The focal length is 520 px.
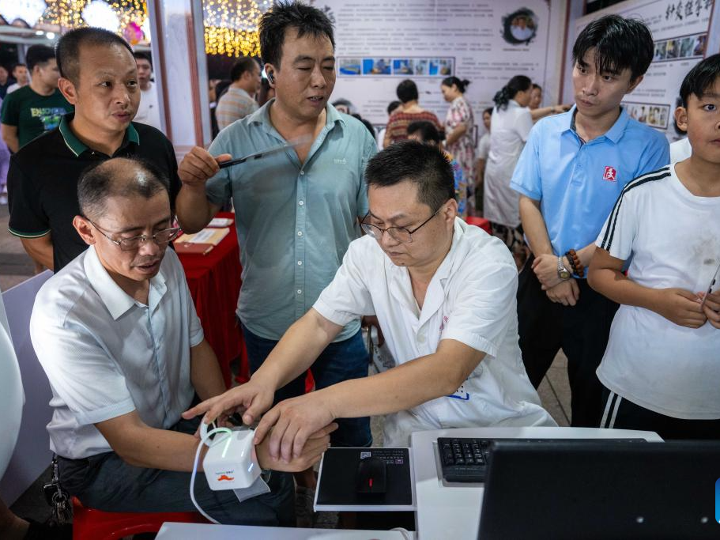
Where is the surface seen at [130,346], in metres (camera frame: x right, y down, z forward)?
(-0.58, 0.20, 1.33)

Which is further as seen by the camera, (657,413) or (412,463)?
(657,413)

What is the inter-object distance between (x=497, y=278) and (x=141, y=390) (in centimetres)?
96

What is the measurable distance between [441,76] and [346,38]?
3.52ft

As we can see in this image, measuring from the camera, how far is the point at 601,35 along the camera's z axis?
63.3 inches

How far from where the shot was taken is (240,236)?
5.91ft

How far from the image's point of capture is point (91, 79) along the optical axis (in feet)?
5.59

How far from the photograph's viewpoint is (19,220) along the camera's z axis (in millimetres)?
1716

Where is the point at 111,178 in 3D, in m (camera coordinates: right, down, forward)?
(-0.60, -0.22, 1.26)

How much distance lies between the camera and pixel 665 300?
1.32 m

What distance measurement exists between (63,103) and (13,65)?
16.0ft

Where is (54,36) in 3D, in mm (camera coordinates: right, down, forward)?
(-3441, -2632, 5920)

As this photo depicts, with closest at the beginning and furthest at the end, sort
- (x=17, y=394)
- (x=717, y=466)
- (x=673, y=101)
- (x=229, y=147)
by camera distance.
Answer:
1. (x=717, y=466)
2. (x=17, y=394)
3. (x=229, y=147)
4. (x=673, y=101)

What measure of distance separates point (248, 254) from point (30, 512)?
4.25 ft

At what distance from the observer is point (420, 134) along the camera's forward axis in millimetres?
3506

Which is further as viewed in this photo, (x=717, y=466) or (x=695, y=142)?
(x=695, y=142)

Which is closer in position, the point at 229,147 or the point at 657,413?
the point at 657,413

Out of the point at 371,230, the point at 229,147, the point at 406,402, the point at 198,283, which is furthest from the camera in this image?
the point at 198,283

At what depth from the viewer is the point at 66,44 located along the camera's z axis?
172cm

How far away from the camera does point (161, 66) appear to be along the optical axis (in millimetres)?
4276

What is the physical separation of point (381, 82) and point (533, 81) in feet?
5.37

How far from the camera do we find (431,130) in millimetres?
3558

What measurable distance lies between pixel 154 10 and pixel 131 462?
3.94 meters
